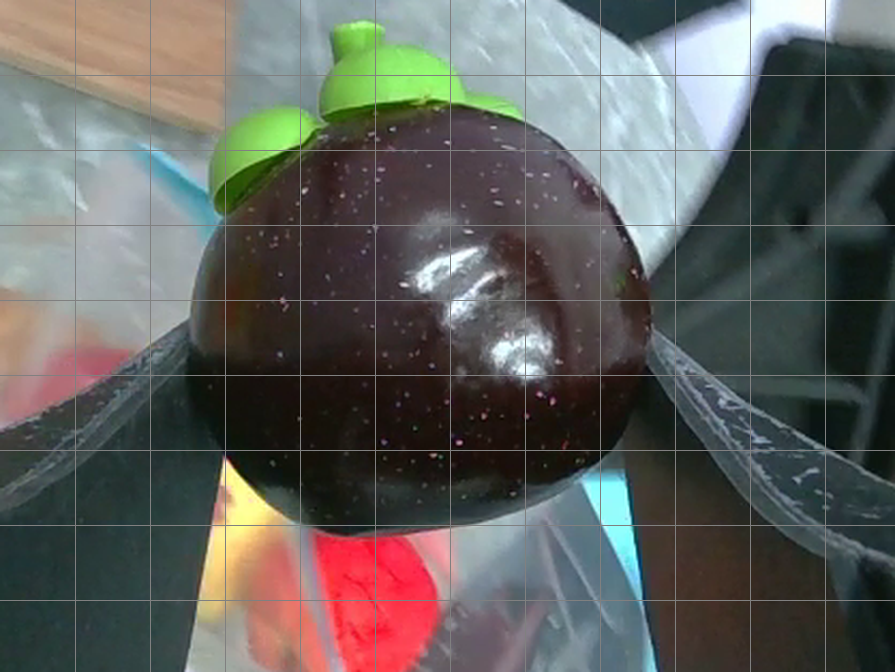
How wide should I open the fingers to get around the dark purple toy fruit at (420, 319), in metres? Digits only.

0.067

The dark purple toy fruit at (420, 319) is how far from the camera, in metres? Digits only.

0.106

